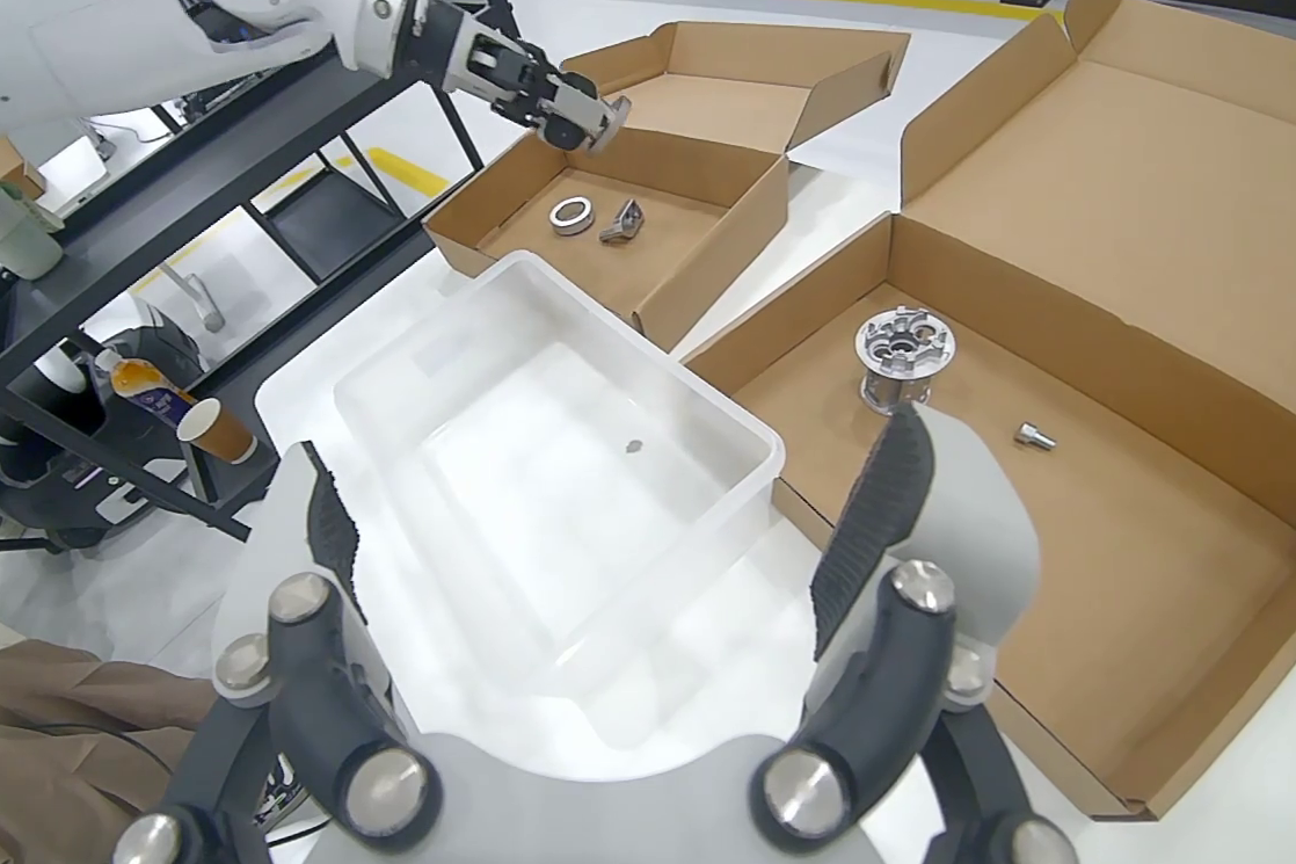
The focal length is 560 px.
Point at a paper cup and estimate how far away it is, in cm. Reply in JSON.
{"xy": [206, 426], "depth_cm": 83.7}
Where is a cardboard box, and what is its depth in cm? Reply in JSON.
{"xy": [1140, 222], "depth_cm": 33.3}
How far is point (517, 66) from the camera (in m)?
0.388
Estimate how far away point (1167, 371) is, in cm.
30.3
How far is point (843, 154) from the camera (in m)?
0.621
